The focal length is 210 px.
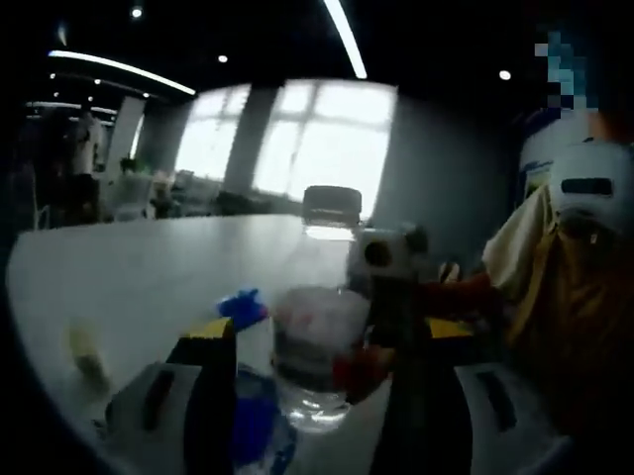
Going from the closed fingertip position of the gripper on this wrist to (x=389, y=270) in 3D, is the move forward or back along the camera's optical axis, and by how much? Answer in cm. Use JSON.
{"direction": "forward", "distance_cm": 7.4}

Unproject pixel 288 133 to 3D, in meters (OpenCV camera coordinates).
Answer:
(-0.498, -1.346, 2.604)

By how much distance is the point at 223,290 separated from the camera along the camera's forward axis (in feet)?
1.659

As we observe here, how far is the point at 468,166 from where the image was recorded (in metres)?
1.948

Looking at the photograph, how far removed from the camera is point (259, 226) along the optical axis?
4.491 feet

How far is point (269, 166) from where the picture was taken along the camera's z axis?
2.715 meters

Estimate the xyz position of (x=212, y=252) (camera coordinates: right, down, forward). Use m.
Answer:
(-0.429, 0.078, 0.716)

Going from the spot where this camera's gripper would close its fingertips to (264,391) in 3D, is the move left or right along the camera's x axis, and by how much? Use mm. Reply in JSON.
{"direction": "left", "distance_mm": 88}

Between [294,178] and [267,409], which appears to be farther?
[294,178]

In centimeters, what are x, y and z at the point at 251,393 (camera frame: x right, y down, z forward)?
(-10.9, 23.7, 22.7)

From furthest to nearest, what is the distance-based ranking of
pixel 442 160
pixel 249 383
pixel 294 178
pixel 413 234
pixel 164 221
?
pixel 294 178 → pixel 442 160 → pixel 164 221 → pixel 249 383 → pixel 413 234

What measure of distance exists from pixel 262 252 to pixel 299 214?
174.2 centimetres

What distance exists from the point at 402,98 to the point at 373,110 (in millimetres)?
413

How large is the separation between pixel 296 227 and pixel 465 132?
7.329ft

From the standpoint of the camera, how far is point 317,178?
8.315 feet

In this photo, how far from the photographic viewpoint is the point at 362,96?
88.92 inches

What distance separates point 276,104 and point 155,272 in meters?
2.962

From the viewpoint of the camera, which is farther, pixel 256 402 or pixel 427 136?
pixel 427 136

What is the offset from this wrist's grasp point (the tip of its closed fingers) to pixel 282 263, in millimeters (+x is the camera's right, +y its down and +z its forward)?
(-169, 76, 704)

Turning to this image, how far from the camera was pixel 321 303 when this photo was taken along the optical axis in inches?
3.81

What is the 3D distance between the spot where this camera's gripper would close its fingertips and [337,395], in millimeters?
53

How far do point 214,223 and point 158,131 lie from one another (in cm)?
488.9

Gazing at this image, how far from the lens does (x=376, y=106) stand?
2217 millimetres

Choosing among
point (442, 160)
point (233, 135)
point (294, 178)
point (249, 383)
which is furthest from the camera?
point (233, 135)

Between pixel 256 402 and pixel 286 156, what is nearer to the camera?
pixel 256 402

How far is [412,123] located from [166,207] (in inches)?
128.62

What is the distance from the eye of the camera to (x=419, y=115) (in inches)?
80.90
